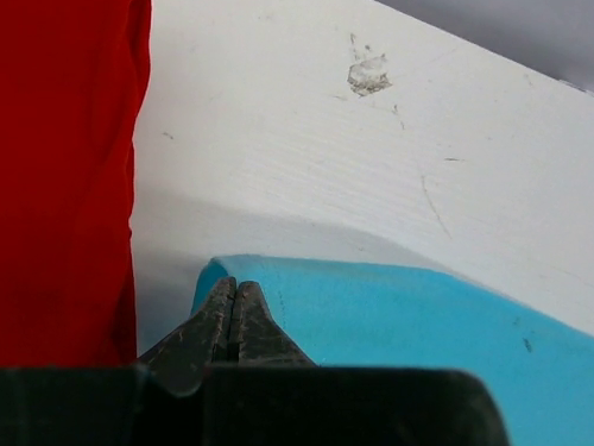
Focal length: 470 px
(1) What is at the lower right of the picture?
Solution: It is a piece of light blue fabric.
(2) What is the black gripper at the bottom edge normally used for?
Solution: It is normally used for grasping and picking up objects.
(3) I want the one farther from the camera, the surface at (498,299) or the surface at (509,48). Answer in a sentence.
Solution: When the surface at (498,299) and the surface at (509,48) are compared by camera distance, the farther is the surface at (509,48).
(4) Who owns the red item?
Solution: Can't tell from the photo.
(5) Is the surface at (391,307) or is the surface at (29,132) the farther one from the camera? Answer in a sentence.
Solution: Of the surface at (391,307) and the surface at (29,132), the one sitting further away is the surface at (391,307).
(6) Please determine whether the point @ (4,151) is closer to the camera than the surface at (448,313).
Solution: Yes.
(7) What is the distance between the camera and the surface at (579,311), in meters? Answer in a sentence.
Solution: Judging by eye, the surface at (579,311) is 0.289 metres from the camera.
